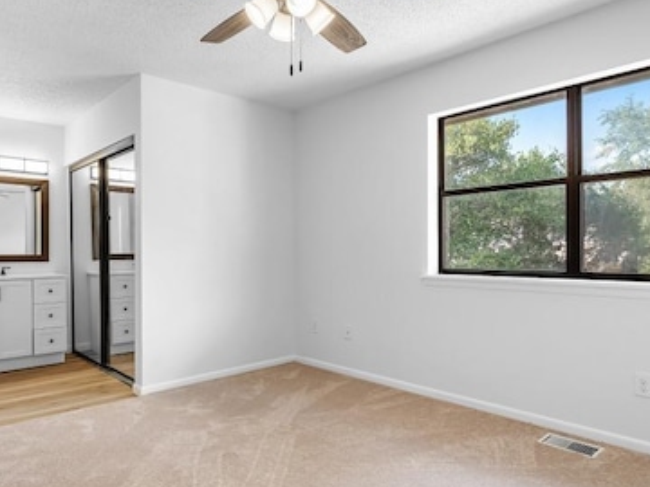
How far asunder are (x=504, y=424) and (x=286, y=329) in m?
2.19

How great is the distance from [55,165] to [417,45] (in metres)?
3.90

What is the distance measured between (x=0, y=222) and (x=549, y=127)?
492 centimetres

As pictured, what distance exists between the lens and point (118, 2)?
8.90ft

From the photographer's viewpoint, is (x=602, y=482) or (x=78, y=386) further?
(x=78, y=386)

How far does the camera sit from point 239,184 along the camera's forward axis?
15.2 ft

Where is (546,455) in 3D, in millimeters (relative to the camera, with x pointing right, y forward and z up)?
(1139, 2963, -1103)

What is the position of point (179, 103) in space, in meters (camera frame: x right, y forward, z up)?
(-1.19, 4.15, 1.14)

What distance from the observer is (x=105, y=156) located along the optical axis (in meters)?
4.51

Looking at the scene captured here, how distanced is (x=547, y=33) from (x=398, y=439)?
8.47 ft

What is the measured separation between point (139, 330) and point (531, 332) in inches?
107

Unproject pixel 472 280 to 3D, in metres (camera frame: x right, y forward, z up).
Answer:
(0.99, 3.75, -0.24)

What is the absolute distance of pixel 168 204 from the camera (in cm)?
408

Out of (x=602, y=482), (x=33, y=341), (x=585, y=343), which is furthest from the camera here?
(x=33, y=341)

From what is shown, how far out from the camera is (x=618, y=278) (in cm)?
318

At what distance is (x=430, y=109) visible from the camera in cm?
394

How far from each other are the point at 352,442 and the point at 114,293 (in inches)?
112

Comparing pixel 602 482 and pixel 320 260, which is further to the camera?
pixel 320 260

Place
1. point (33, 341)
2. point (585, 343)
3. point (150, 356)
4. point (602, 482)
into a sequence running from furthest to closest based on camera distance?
point (33, 341) → point (150, 356) → point (585, 343) → point (602, 482)

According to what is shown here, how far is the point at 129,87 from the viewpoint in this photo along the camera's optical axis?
4.07 meters

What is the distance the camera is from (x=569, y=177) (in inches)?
133

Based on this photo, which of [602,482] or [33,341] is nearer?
[602,482]

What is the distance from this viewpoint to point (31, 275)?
193 inches
